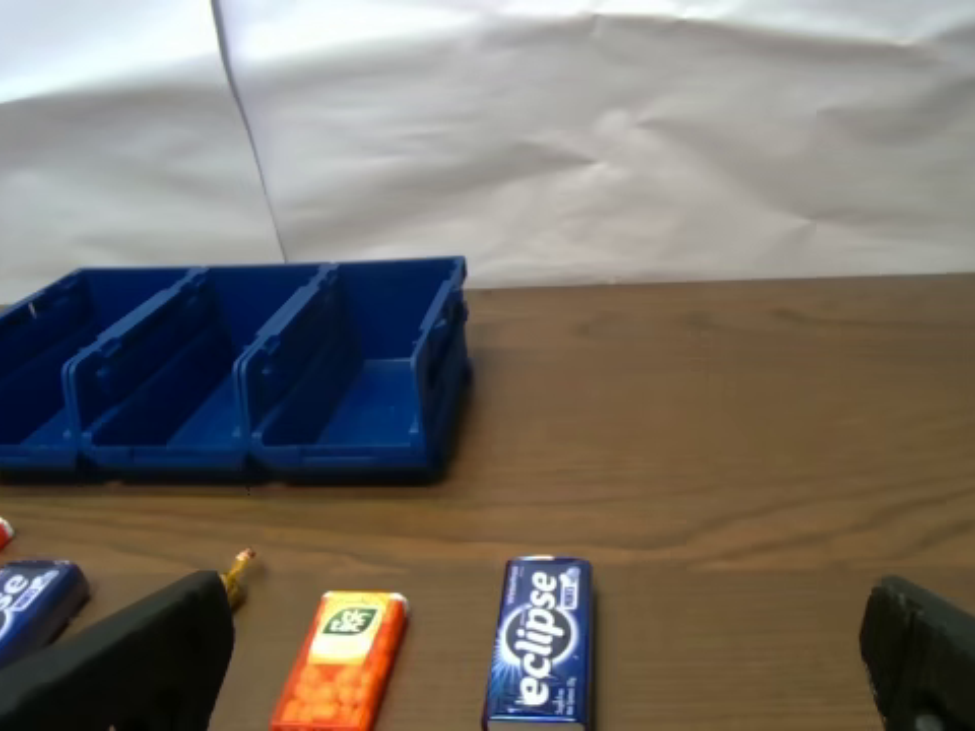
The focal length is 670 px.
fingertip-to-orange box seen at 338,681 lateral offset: Left: 3.4in
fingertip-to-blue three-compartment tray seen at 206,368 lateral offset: Left: 10.0in
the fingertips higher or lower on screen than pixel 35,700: Higher
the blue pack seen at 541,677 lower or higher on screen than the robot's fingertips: Lower
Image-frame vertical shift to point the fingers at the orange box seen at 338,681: Down
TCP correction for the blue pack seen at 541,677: Left: 0.2in / down: 5.6in
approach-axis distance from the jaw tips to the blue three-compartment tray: 13.4in
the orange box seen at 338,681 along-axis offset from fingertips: 3.8in
